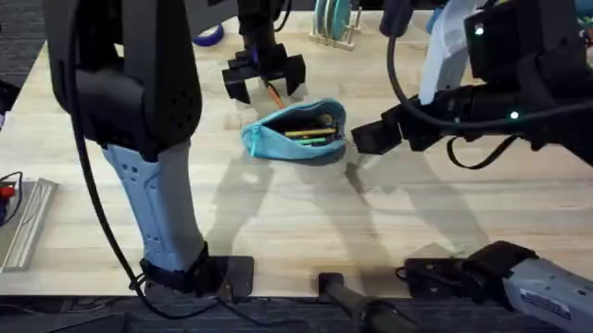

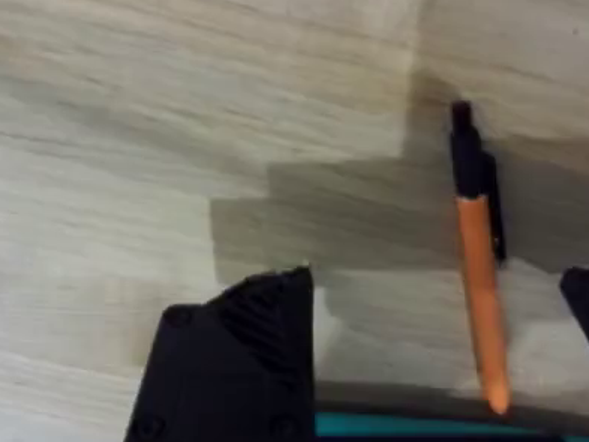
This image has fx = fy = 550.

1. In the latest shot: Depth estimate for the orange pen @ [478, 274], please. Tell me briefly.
The orange pen @ [478, 274] is at a depth of 20.2 cm.
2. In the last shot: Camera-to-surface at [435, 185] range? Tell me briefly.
The surface at [435, 185] sits 19.4 cm from the camera.
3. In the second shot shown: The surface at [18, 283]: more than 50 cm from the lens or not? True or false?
false
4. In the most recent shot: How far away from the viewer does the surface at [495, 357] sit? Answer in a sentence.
Along the camera's viewing axis, the surface at [495, 357] is 22.2 cm out.
